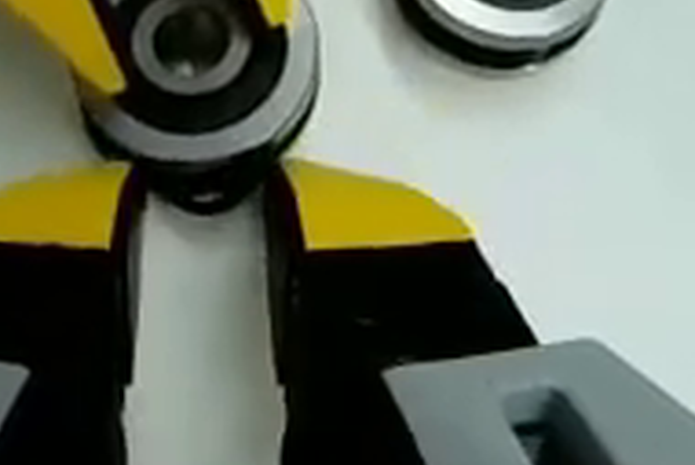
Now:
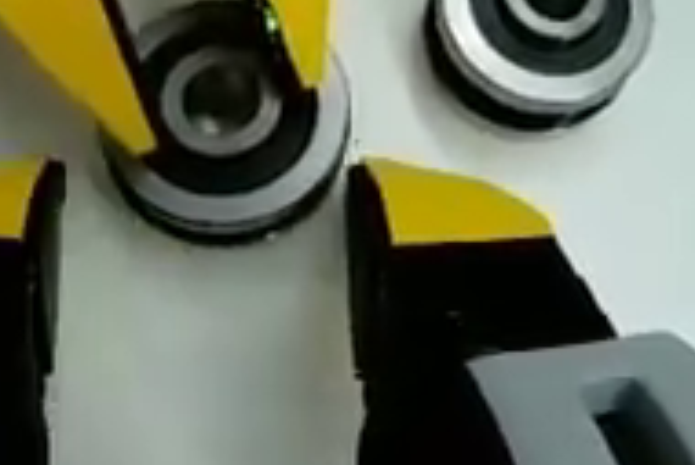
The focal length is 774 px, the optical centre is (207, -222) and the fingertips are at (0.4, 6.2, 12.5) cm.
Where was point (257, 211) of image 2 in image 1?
[227, 150]
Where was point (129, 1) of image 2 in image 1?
out of view
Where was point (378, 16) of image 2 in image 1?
out of view
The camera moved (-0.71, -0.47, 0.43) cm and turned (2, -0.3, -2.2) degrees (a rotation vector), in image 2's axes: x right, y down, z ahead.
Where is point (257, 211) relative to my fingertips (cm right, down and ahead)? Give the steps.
Same point in image 1: (227, 150)
Lens distortion: too large to triangulate
Estimated depth ~ 10.6 cm
Right of the camera ~ 0.8 cm
Down from the camera ~ 6.7 cm
Offset = (right, down, depth) - fingertips = (0.8, 6.7, 10.6) - (0.4, 6.2, 12.5) = (0.4, 0.5, -1.9) cm
Would the fingertips close on that exact spot? yes
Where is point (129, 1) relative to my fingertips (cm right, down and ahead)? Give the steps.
Same point in image 1: out of view, so can't triangulate
Estimated depth ~ 15.4 cm
Right of the camera ~ -1.6 cm
Down from the camera ~ 4.6 cm
Offset = (right, down, depth) - fingertips = (-1.6, 4.6, 15.4) - (0.4, 6.2, 12.5) = (-2.0, -1.6, 2.9) cm
Would the fingertips close on that exact spot? no
